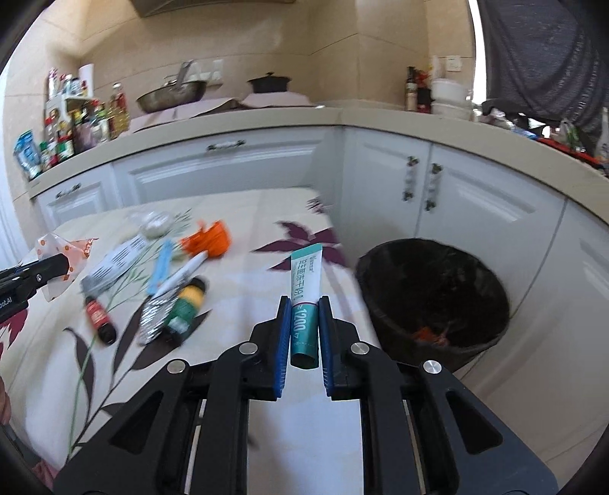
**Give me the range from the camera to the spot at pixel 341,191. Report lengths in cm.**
90.7

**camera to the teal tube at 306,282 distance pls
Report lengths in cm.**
13.4

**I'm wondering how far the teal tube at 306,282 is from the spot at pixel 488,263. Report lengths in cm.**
46.3

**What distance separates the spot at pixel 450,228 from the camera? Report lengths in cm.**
47.4

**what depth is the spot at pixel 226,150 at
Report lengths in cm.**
66.6

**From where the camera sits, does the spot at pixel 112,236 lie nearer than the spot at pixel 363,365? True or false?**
False

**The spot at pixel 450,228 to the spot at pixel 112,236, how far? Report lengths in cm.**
71.3

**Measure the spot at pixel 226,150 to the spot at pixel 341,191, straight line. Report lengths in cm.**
46.6

